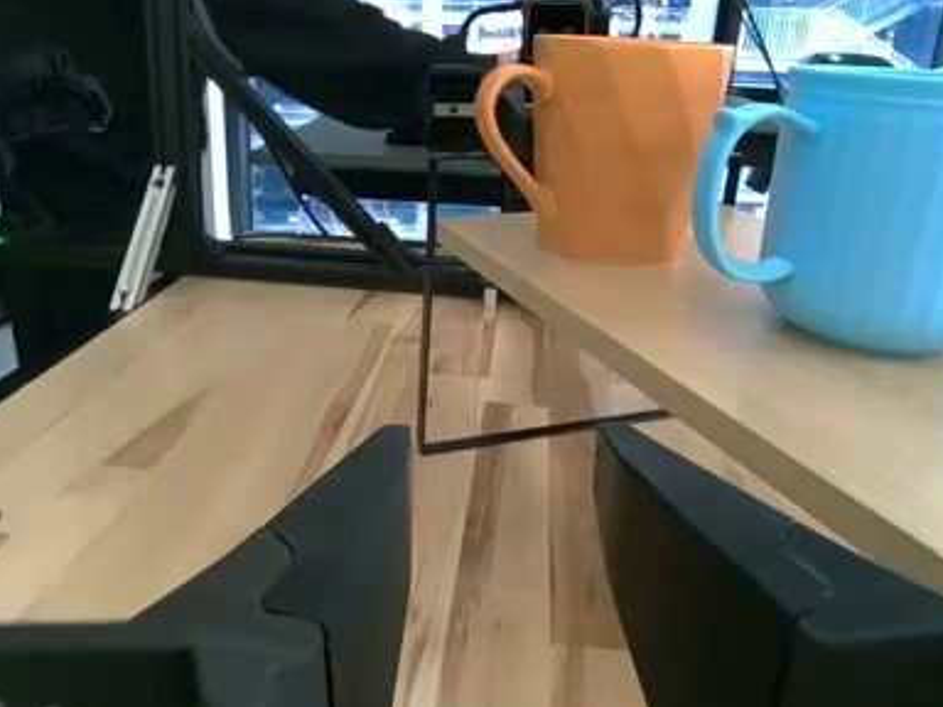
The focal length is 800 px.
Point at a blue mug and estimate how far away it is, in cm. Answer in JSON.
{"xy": [909, 173], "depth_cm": 24.3}
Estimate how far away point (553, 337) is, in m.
0.686
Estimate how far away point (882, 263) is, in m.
0.256
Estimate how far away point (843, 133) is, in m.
0.249
